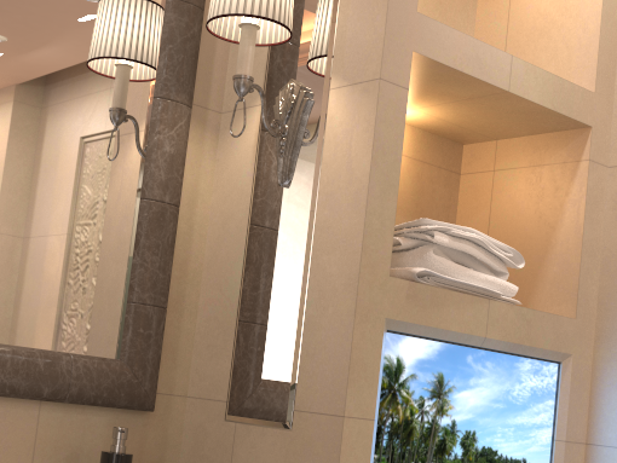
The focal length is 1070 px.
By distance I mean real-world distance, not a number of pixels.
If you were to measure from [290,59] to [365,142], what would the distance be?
320 millimetres

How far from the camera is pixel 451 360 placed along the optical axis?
2190 mm

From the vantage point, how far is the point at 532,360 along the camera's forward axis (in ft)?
7.77

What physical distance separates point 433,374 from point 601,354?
1.70 feet

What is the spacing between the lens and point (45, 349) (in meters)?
2.08

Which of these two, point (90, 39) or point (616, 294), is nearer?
point (90, 39)

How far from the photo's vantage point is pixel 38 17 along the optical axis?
6.90ft

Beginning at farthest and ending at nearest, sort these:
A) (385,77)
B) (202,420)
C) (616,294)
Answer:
(616,294) → (202,420) → (385,77)

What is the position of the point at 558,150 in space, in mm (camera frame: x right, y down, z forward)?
(583, -188, 2573)

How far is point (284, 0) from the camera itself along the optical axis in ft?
6.96

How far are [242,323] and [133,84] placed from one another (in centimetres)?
55

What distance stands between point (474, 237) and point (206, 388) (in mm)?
646

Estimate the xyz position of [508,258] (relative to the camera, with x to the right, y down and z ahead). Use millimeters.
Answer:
(438, 60, 2393)

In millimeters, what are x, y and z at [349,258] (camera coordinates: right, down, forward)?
(75, 51, 2027)

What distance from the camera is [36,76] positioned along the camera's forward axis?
2.10 meters

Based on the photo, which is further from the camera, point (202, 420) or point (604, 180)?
point (604, 180)

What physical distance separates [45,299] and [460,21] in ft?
4.39

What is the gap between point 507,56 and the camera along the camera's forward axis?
7.61ft

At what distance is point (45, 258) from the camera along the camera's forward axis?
6.85 feet

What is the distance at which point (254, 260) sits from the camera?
2228 millimetres

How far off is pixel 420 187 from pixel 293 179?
0.58 meters

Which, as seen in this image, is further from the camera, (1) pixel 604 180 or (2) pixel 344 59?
(1) pixel 604 180

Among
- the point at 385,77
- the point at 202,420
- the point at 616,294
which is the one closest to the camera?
the point at 385,77
